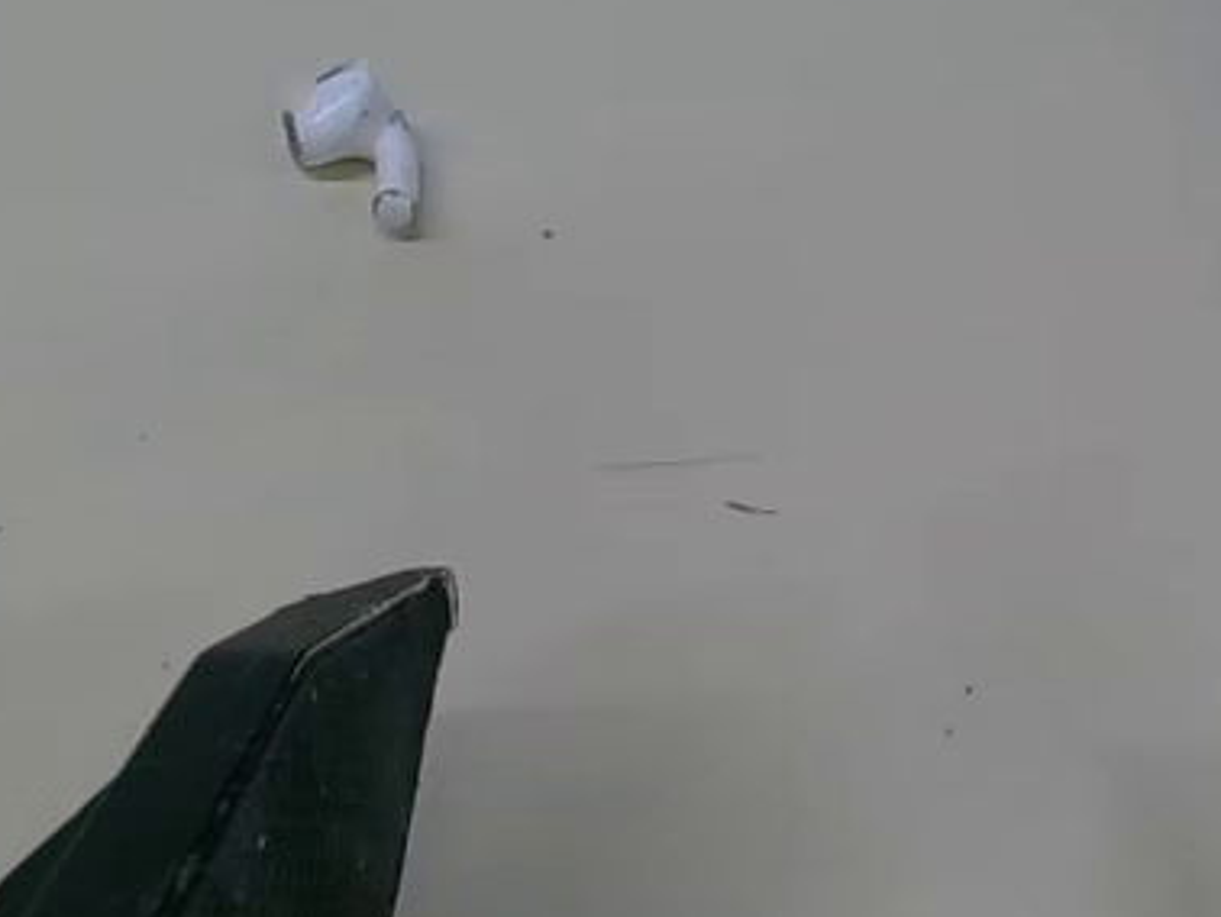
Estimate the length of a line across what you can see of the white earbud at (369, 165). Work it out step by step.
Real span: about 2.6 cm
Edges: (314, 87), (413, 227)
Span in the image = sqrt((413 - 314)^2 + (227 - 87)^2) = 171 px
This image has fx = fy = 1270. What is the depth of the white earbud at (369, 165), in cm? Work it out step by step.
Depth = focal length * real span / span in the image = 1270 * 2.6 / 171 = 19.3 cm
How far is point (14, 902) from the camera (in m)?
0.062
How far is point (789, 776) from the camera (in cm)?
12.9
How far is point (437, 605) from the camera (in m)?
0.098
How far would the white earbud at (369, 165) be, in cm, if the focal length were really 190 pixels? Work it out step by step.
Depth = focal length * real span / span in the image = 190 * 2.6 / 171 = 2.9 cm
